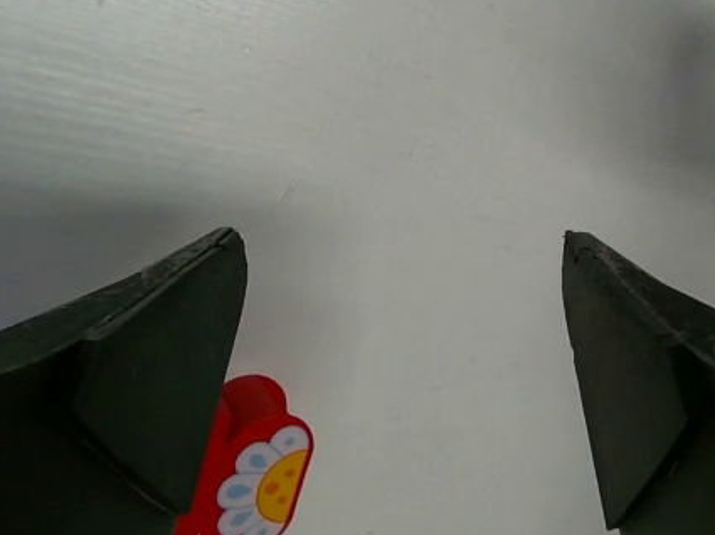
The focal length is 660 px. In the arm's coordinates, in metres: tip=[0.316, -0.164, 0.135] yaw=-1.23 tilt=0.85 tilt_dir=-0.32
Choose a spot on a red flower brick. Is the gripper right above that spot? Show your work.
Red flower brick: at (254, 487)
Going straight down, the gripper lands at: (226, 148)
Gap right in the image ≈ -0.007 m (measured in the arm's xy plane; from this camera angle, the point appears right of the landing spot)
Gap up in the image ≈ -0.128 m
Image right, in the arm's axes = (cos(yaw), sin(yaw)) = (cos(-1.23), sin(-1.23)) = (0.334, -0.942)
Image up, in the arm's axes = (-sin(yaw), cos(yaw)) = (0.942, 0.334)
Move = gap right × image right + gap up × image up = -0.007 × (0.334, -0.942) + (-0.128) × (0.942, 0.334) = (-0.123, -0.036) m
Goal = tip + move = (0.316, -0.164) + (-0.123, -0.036) = (0.193, -0.200) m
Distance to move = √((-0.123)² + (-0.036)²) = 0.128 m
Lined up (within 0.02 m)? 0.128 ≥ 0.02, so no
